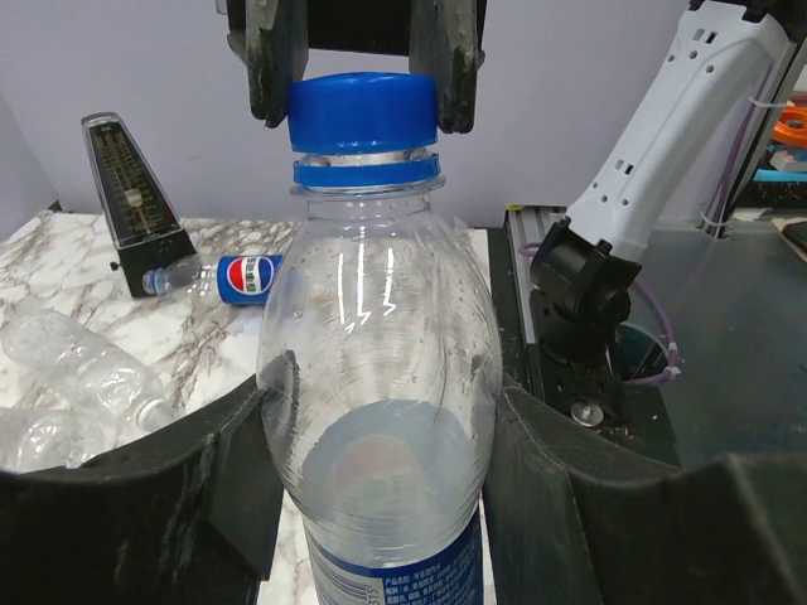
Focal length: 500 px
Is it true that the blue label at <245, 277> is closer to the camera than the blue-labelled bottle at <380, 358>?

No

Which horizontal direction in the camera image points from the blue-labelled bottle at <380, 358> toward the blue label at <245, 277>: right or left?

Left

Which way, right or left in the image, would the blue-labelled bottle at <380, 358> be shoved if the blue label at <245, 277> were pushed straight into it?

Right

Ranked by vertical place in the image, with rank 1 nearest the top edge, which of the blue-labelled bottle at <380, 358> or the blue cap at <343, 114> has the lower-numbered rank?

The blue cap

